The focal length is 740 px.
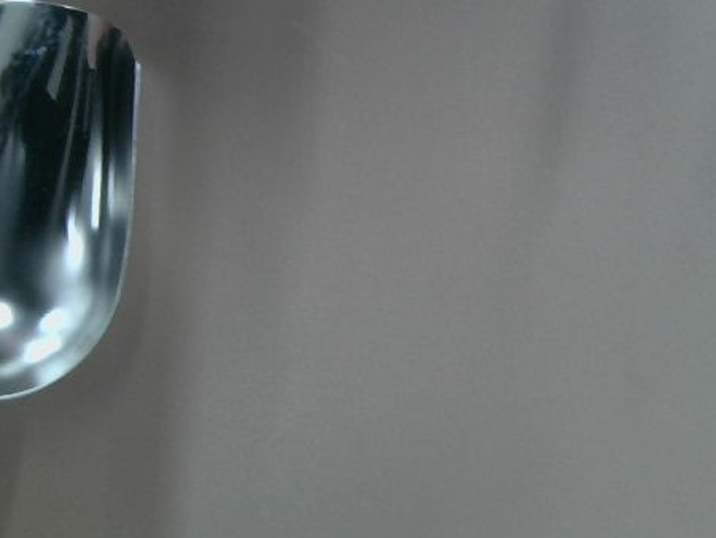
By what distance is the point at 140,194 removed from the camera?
0.300 m

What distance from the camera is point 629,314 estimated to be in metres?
0.310

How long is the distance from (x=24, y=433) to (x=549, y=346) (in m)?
0.233

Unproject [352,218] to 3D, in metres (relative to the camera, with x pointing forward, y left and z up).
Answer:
(0.303, 0.002, 0.021)

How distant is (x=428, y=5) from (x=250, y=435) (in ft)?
0.641

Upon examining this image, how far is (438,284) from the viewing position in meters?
0.308

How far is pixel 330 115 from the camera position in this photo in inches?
11.54

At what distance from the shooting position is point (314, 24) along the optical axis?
11.22 inches

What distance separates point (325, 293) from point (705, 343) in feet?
0.533

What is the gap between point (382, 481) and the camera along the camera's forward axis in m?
0.329

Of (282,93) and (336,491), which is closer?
(282,93)

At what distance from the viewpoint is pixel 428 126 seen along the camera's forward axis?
293mm

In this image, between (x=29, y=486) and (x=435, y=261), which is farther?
(x=29, y=486)

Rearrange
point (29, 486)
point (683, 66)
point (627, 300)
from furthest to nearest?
point (29, 486)
point (627, 300)
point (683, 66)

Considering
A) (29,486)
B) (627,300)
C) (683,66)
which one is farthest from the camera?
(29,486)

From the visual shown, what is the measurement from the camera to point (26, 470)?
0.329 meters

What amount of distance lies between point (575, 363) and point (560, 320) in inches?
0.81

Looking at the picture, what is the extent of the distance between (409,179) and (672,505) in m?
0.189

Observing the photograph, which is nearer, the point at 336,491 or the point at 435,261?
the point at 435,261

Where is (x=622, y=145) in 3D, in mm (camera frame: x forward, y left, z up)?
(294, -106, 49)

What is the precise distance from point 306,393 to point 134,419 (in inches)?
3.05

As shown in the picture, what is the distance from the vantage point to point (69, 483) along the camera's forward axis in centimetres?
33.0

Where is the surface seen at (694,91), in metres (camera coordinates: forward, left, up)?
(0.289, -0.132, 0.070)
